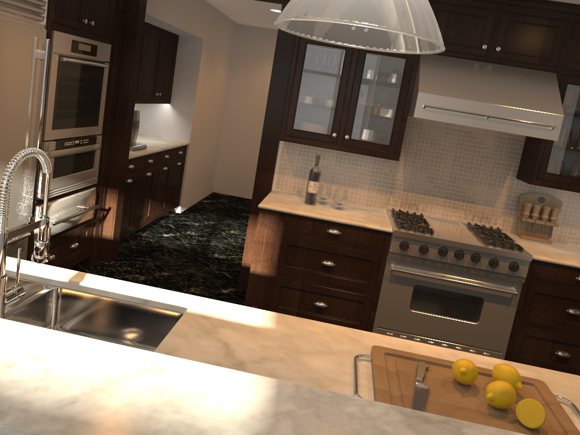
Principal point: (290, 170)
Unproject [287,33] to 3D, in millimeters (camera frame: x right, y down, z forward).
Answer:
(-20, -1074, 3917)

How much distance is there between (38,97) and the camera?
10.2 feet

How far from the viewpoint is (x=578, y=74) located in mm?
3433

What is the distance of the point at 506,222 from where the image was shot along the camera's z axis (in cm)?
391

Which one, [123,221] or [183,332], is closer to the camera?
[183,332]

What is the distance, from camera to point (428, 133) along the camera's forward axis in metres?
3.89

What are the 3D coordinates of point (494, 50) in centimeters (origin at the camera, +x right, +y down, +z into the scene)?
(142, -83, 348)

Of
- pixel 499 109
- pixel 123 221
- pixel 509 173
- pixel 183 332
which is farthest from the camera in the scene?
pixel 123 221

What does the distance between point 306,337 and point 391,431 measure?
2.37 ft

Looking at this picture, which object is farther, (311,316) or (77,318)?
(311,316)

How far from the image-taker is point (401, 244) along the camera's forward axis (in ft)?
11.0

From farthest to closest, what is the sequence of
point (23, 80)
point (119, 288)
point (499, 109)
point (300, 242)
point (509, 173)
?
point (509, 173)
point (300, 242)
point (499, 109)
point (23, 80)
point (119, 288)

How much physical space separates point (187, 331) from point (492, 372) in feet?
3.08

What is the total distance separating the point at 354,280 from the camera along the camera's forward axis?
3.49 metres

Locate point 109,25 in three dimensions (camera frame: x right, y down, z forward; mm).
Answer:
(-1378, -1103, 3819)

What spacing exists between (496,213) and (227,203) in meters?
4.20

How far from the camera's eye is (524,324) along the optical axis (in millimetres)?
3395

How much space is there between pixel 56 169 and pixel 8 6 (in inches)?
43.6

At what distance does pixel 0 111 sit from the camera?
9.14ft

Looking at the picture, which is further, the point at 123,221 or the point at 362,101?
the point at 123,221

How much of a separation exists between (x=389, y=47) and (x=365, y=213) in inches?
108

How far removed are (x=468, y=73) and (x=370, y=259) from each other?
4.74ft

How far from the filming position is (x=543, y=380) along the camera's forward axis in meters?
1.63
